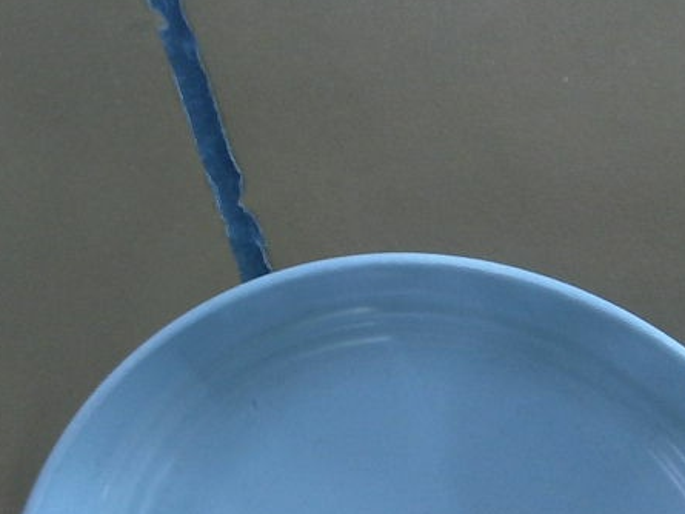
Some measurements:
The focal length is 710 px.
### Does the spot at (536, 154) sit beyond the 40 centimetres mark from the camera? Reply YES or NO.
NO.

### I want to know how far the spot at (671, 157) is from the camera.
Relative to the camera, the spot at (671, 157) sits at a depth of 18.4 centimetres.

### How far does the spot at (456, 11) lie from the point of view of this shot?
From the lens, the spot at (456, 11) is about 19.9 centimetres away.

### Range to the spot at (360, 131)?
The spot at (360, 131) lies at roughly 20.3 centimetres from the camera.

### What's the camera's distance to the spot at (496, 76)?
Seen from the camera, the spot at (496, 76) lies at a depth of 19.6 centimetres.

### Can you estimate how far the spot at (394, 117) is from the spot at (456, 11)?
Measured point to point, the spot at (456, 11) and the spot at (394, 117) are 3.4 centimetres apart.

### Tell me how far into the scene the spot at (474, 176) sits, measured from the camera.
The photo places the spot at (474, 176) at a depth of 19.5 centimetres.

